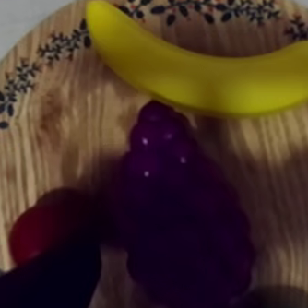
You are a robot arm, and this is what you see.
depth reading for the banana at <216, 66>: 17 cm
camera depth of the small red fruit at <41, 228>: 17 cm
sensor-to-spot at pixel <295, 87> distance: 17 cm
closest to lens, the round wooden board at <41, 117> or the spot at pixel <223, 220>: the spot at pixel <223, 220>
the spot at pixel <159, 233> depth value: 16 cm
